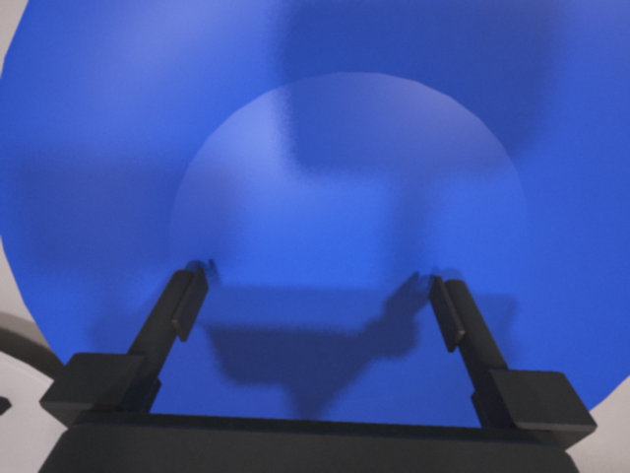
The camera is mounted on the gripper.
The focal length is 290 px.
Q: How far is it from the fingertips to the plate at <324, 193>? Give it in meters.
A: I estimate 0.036 meters.
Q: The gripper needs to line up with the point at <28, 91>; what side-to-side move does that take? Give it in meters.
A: Close to 0.092 meters to the left.
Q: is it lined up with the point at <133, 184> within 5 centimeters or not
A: nope
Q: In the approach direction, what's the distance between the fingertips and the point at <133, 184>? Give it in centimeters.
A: 1.3 centimeters or so.
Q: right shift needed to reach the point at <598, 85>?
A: yep
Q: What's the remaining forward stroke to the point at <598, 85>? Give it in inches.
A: Something like 0.8 inches.
